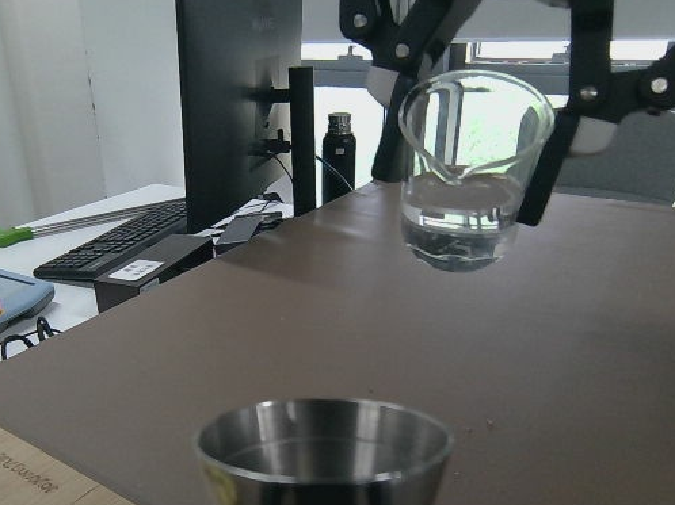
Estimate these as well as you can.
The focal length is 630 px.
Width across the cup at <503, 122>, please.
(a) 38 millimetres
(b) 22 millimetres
a
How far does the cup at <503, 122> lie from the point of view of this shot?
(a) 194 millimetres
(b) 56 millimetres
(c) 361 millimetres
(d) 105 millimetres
a
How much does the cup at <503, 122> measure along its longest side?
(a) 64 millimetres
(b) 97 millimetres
a
